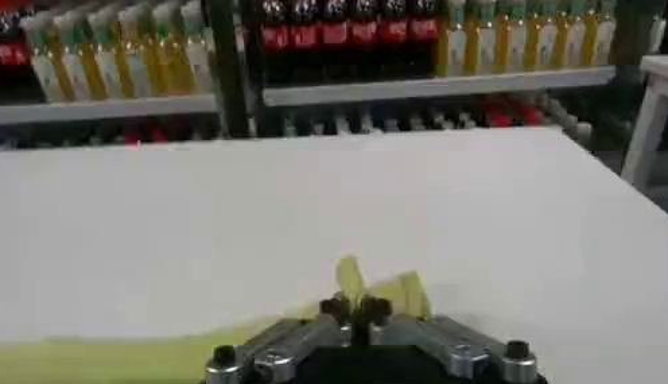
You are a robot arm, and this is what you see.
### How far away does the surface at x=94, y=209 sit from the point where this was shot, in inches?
18.6 inches

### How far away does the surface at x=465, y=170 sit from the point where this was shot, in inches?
20.1 inches

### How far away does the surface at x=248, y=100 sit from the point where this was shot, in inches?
40.5 inches

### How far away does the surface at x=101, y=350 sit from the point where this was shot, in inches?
11.0 inches

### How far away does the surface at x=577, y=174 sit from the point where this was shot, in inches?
19.1 inches

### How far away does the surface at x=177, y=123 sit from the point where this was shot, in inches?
50.3 inches

